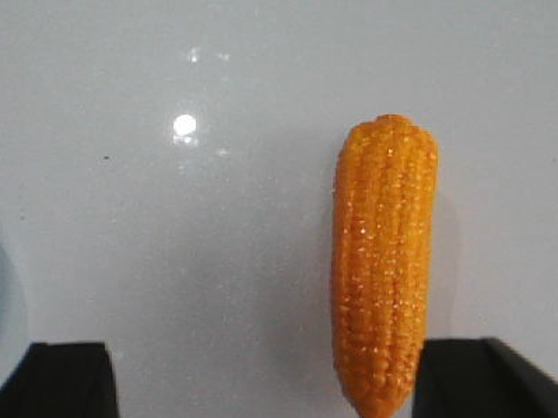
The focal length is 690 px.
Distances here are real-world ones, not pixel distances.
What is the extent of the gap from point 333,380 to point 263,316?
0.146 ft

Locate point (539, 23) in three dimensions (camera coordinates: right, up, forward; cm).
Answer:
(14.0, 10.0, 38.0)

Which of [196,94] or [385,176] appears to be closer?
[385,176]

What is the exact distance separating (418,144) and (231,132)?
10.8 cm

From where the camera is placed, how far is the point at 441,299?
1.073 ft

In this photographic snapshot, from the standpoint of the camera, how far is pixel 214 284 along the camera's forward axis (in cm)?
34.0

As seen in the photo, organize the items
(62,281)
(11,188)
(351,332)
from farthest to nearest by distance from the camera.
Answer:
(11,188)
(62,281)
(351,332)

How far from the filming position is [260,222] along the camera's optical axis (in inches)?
13.80

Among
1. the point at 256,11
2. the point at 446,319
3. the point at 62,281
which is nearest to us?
the point at 446,319

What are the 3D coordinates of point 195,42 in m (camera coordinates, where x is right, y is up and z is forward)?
(-0.049, 0.096, 0.397)

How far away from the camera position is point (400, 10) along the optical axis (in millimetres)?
392

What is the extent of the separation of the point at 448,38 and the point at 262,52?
0.102 m

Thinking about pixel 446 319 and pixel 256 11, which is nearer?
pixel 446 319

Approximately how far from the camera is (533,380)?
0.097m

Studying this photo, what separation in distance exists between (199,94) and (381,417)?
19.9 cm

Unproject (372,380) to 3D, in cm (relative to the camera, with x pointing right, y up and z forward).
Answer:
(3.8, -7.0, 28.1)

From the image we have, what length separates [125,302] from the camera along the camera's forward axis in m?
0.340

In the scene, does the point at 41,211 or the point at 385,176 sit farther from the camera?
the point at 41,211

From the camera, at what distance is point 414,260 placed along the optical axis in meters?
0.293

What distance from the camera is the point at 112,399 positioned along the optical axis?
11.1 cm

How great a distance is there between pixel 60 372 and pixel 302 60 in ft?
1.006

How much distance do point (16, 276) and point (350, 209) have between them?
177 millimetres

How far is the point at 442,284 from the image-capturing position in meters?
0.330
